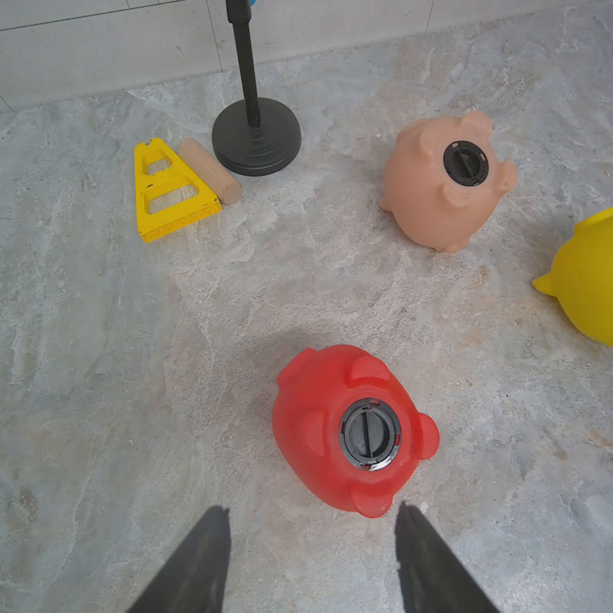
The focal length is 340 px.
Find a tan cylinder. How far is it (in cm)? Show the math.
Pixel: (193, 154)
Edges: (182, 140), (238, 201)
Size in the image = sqrt((238 - 182)**2 + (201 - 140)**2) = 83 px
Actual size ~ 10.0 cm
Depth = focal length * actual size / size in the image = 340 * 10.0 / 83 = 41.0 cm
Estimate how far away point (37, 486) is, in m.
0.299
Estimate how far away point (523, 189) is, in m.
0.411
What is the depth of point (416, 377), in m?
0.332
